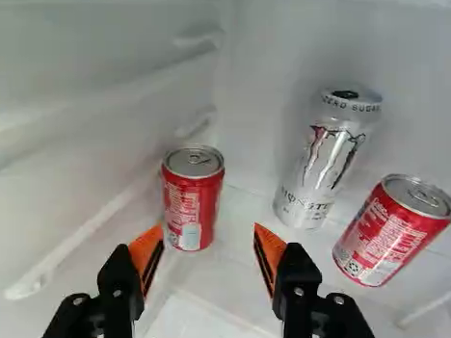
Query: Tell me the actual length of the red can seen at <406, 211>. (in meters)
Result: Approximately 0.109 meters
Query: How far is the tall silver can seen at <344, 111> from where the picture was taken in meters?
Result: Approximately 0.192 meters
